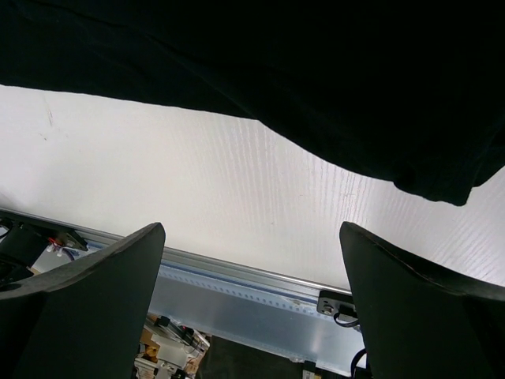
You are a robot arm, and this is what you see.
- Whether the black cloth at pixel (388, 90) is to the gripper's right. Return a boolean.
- true
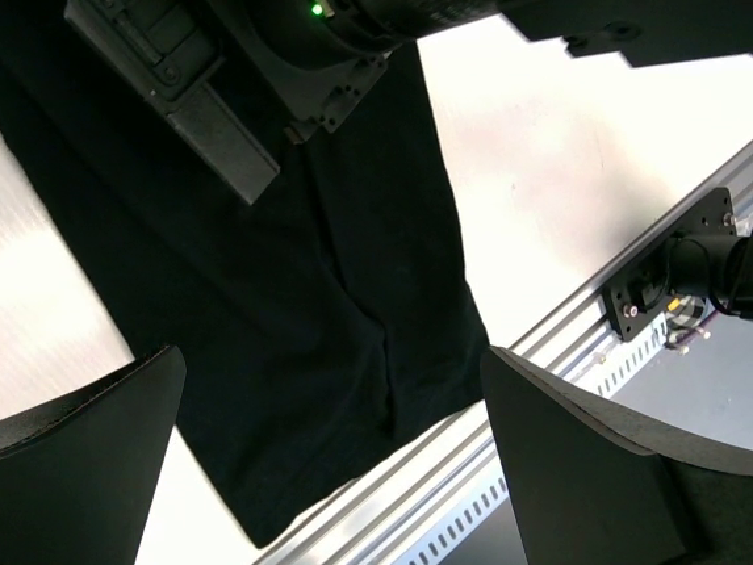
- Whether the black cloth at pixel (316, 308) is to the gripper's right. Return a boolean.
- false
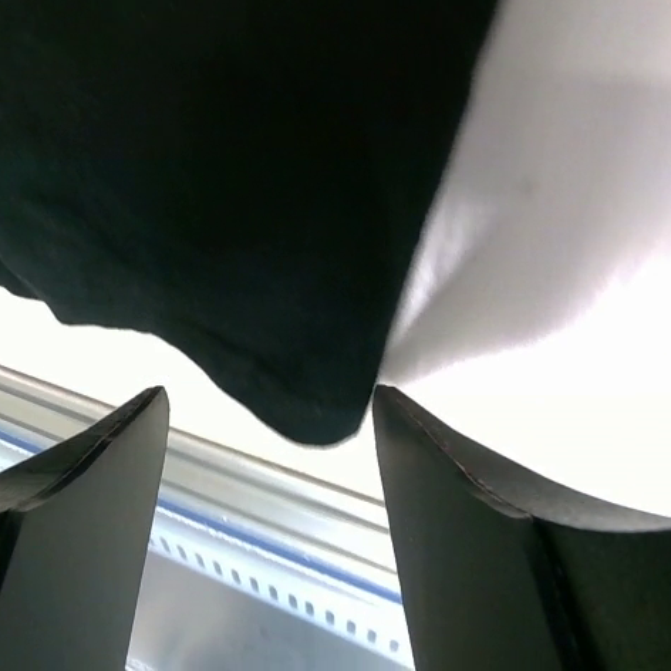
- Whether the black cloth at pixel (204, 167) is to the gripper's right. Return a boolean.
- false
